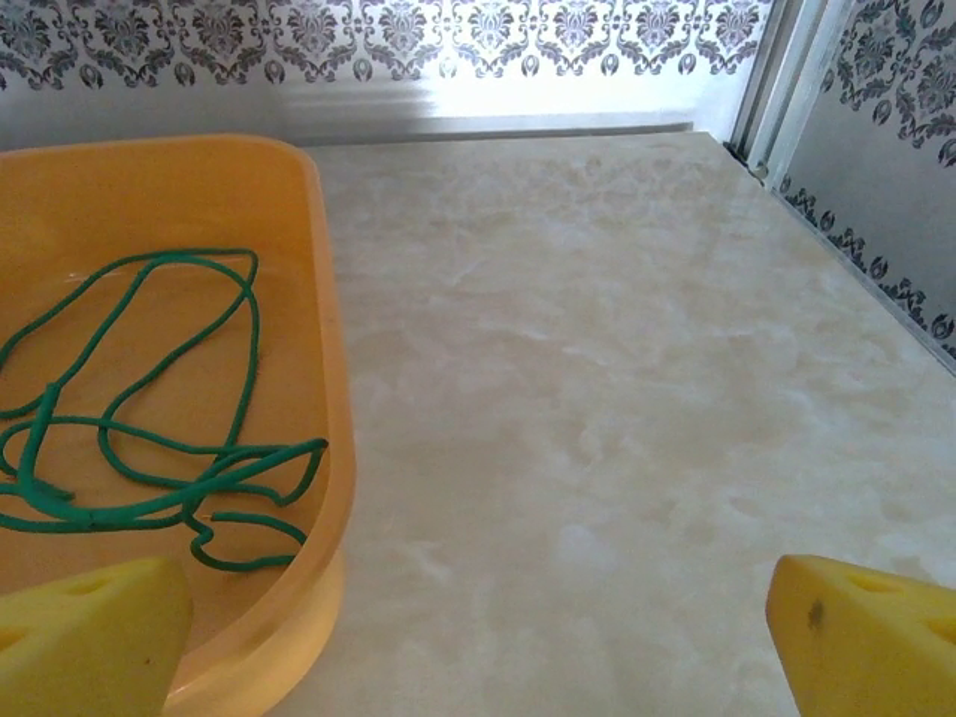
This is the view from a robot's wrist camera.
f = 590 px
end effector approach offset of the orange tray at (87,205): 20.3 centimetres
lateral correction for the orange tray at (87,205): left
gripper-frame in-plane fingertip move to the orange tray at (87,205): left: 17.8 centimetres, then up: 2.3 centimetres
